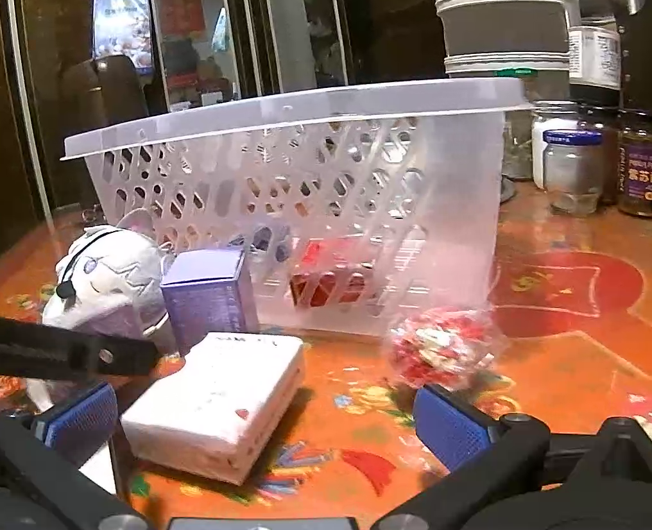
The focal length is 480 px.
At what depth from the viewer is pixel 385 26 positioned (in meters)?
1.33

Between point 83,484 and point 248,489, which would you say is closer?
point 83,484

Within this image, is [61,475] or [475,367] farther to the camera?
[475,367]

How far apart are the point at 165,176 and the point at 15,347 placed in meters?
0.15

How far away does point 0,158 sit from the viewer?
3.447 ft

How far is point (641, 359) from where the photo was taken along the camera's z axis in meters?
0.21

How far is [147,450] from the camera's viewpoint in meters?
0.17

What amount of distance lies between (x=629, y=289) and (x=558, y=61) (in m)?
0.45

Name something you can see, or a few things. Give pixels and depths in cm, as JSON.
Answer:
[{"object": "white box", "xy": [218, 403], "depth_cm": 16.8}, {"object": "red candy bag", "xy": [439, 346], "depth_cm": 18.9}, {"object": "basket", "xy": [305, 205], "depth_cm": 23.6}, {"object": "orange patterned table", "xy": [593, 346], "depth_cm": 22.6}]

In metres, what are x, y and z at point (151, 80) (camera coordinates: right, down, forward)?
(-0.443, -0.486, 1.120)

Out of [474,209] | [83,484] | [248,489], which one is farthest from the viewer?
[474,209]

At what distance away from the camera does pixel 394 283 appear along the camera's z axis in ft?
0.79

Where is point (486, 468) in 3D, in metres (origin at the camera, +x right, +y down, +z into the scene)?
(0.028, 0.034, 0.073)

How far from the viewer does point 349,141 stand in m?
0.21

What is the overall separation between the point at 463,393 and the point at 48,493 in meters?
0.18

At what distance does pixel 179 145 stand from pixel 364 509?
0.20 metres

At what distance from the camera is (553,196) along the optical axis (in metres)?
0.45

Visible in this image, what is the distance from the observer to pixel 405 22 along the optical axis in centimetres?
135.3
